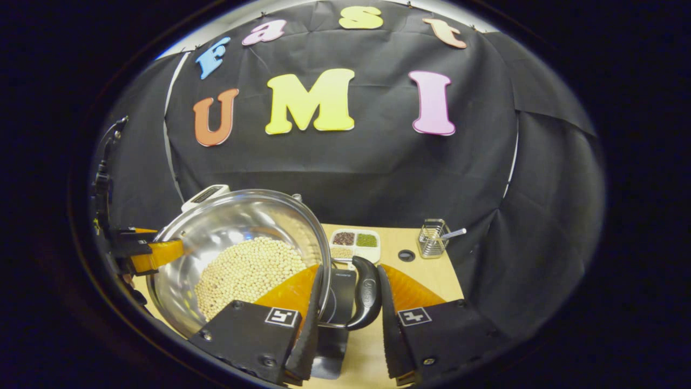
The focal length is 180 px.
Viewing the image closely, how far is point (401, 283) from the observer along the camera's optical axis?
0.337 feet

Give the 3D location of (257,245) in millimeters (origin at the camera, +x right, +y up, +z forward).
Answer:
(-133, -77, 222)

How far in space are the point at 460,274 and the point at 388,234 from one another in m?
0.708

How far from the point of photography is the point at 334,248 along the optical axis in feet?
1.664

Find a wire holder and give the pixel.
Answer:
[432, 244]

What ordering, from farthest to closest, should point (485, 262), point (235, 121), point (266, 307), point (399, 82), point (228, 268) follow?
1. point (485, 262)
2. point (235, 121)
3. point (399, 82)
4. point (228, 268)
5. point (266, 307)

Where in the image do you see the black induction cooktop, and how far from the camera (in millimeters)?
(337, 302), 298 millimeters

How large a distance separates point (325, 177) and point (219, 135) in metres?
0.567

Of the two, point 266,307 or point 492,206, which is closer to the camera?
point 266,307

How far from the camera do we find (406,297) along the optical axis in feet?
0.272

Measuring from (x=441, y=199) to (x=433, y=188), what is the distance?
7.0cm

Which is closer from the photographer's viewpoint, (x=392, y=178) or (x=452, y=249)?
(x=392, y=178)

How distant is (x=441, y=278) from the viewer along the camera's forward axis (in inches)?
14.76

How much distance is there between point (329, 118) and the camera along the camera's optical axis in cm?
58.5

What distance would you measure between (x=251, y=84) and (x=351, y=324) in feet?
2.884

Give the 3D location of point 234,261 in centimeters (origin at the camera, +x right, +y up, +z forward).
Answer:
(-16.3, -10.3, 19.5)

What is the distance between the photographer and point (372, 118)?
565 millimetres

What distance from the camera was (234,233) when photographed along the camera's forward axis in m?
0.226

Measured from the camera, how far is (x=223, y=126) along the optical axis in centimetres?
57.5
